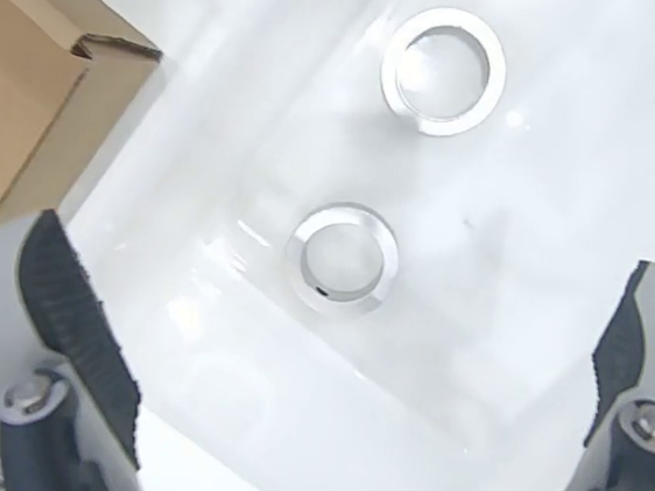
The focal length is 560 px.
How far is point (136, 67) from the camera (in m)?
0.22
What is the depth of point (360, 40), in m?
0.23
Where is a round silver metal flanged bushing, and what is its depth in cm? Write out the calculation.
Location: (445, 21)
Edge pixels: (407, 120), (482, 19)
Span in the image = √((482 - 407)² + (120 - 19)²) = 126 px
Physical span ≈ 5.1 cm
Depth = focal length × physical span / span in the image = 560 × 5.1 / 126 = 22.7 cm
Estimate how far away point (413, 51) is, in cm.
23.5
